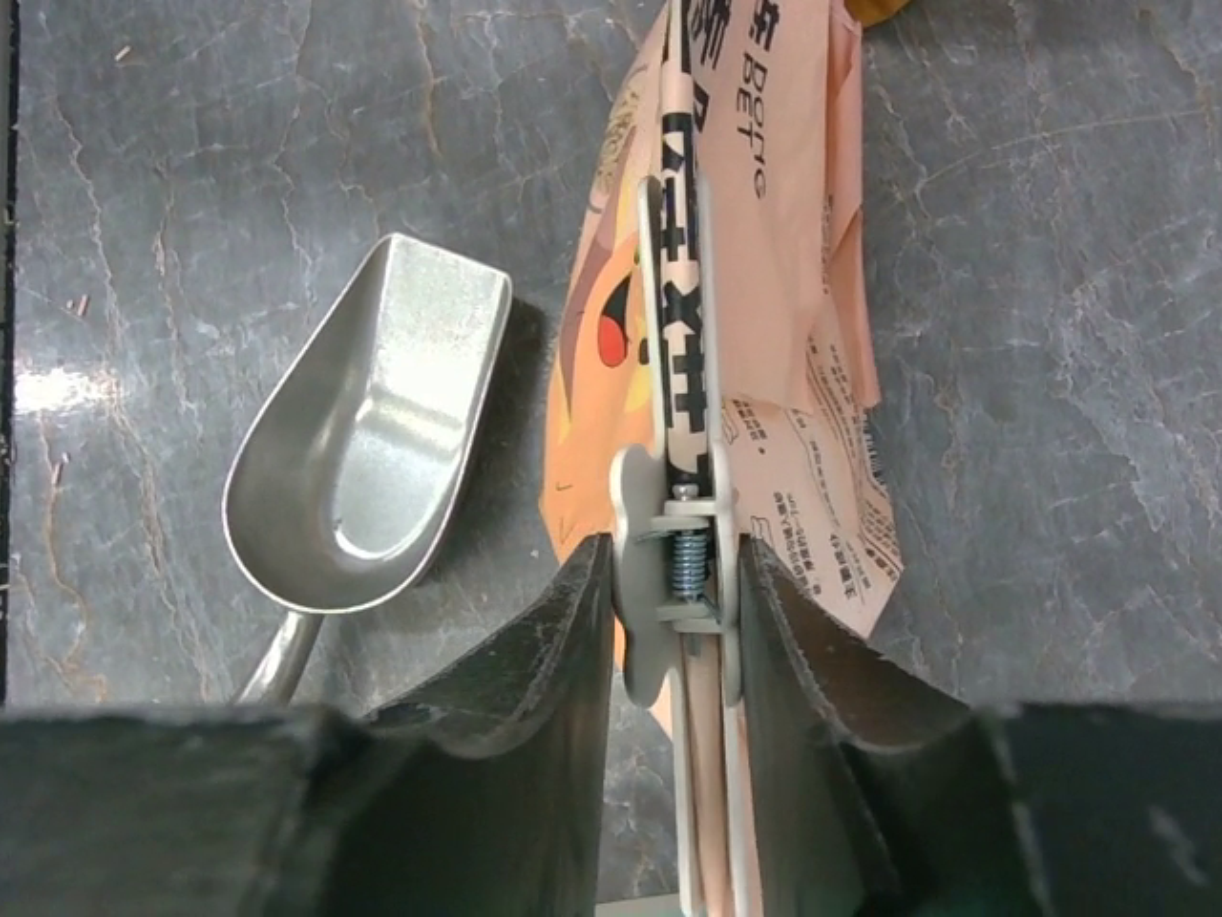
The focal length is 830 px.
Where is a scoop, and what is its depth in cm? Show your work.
Position in the image: (356, 447)
Opposite edges: (246, 435), (447, 519)
Size in pixels = sqrt((447 - 246)**2 + (519 - 435)**2) = 218 px
Actual size ~ 7.7 cm
Depth = focal length * actual size / size in pixels = 830 * 7.7 / 218 = 29.3 cm
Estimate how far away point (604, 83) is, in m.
0.336
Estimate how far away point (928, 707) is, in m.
0.076
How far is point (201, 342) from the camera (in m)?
0.337
